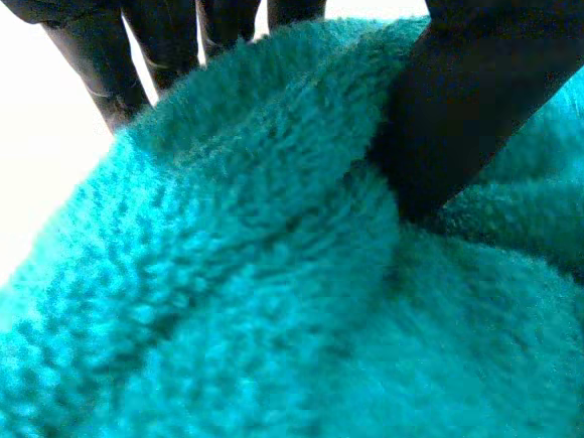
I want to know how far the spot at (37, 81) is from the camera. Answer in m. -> 0.449 m
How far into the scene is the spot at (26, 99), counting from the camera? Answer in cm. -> 44.9 cm
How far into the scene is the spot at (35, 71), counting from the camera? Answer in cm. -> 44.7 cm
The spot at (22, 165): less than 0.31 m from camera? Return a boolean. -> false
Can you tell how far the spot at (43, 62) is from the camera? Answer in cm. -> 44.8 cm
